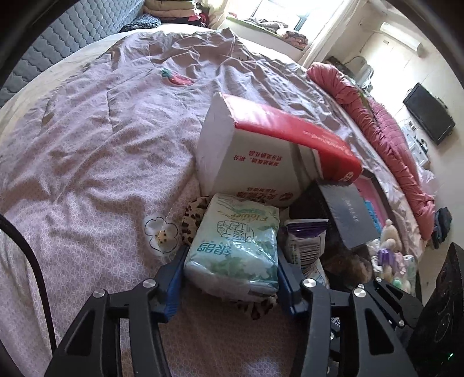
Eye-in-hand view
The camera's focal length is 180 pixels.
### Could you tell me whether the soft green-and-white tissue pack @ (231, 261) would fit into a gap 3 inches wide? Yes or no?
Yes.

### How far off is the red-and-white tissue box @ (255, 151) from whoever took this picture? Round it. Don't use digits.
Five inches.

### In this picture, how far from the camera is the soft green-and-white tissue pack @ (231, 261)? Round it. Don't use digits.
Four inches.

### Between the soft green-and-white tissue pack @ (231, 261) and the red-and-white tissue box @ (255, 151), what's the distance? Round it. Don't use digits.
Three inches.

